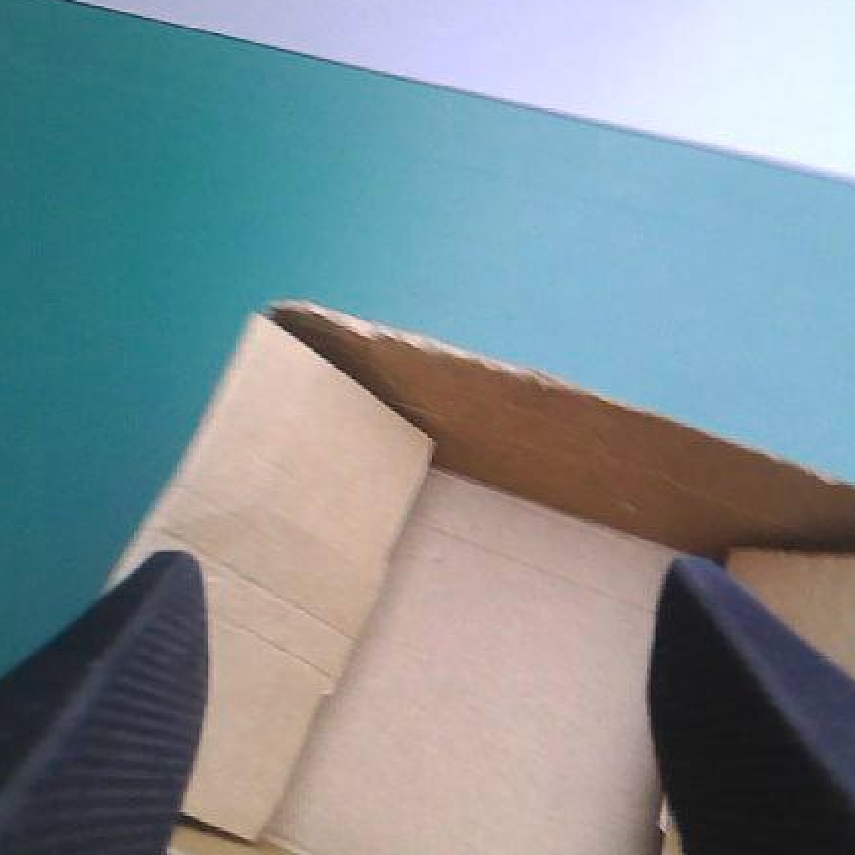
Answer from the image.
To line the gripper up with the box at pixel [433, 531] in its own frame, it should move 0.004 m to the right and 0.161 m down.
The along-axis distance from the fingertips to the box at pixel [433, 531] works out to 0.298 m.
